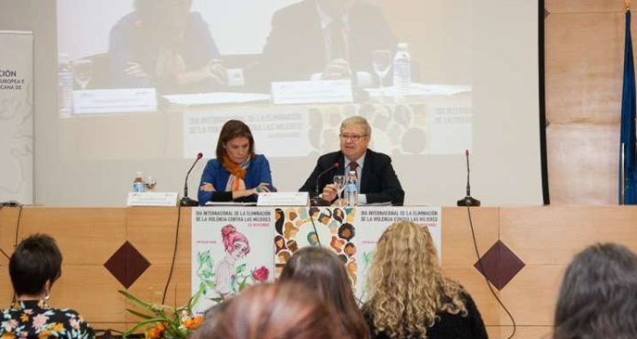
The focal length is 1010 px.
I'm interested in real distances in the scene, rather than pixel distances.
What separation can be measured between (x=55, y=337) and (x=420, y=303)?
126 centimetres

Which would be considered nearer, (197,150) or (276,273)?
(276,273)

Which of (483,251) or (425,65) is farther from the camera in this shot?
(425,65)

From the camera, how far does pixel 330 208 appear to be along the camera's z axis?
18.4 ft

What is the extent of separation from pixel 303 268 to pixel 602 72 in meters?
5.73

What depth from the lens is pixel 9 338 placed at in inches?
128

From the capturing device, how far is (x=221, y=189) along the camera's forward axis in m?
6.38

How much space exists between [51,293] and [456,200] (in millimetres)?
3181

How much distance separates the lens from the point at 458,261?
5.70 m

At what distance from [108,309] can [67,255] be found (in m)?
0.40

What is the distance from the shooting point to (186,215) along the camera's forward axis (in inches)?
227

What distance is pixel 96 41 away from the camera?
7908 millimetres

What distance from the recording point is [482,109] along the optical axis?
7.61m

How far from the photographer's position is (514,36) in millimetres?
7665

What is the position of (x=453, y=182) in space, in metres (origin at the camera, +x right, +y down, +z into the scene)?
(1.01, 0.10, 7.61)

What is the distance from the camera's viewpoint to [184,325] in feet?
13.4

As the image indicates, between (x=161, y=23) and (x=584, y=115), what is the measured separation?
331 centimetres

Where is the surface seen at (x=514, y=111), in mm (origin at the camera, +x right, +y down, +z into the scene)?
(1457, -427, 7626)

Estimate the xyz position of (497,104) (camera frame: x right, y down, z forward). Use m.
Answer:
(1.33, -0.48, 7.62)

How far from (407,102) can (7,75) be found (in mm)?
3098

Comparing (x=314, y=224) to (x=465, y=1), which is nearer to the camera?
(x=314, y=224)
